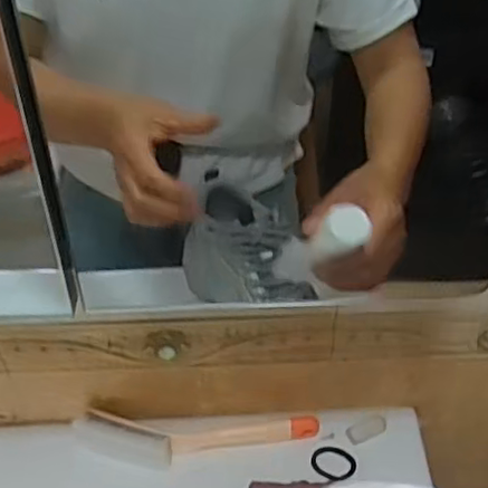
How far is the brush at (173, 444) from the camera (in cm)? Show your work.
Edges: (73, 427), (316, 436)
Real span parallel to the image plane: about 23.4 cm
Span in the image = sqrt((316 - 73)^2 + (436 - 427)^2) = 243 px
Focal length: about 710 px
Depth = focal length * real span / span in the image = 710 * 23.4 / 243 = 68.4 cm
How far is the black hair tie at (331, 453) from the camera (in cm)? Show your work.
Edges: (310, 463), (357, 463)
Real span parallel to the image plane: about 4.6 cm
Span in the image = 357 - 310 = 47 px
Depth = focal length * real span / span in the image = 710 * 4.6 / 47 = 69.5 cm
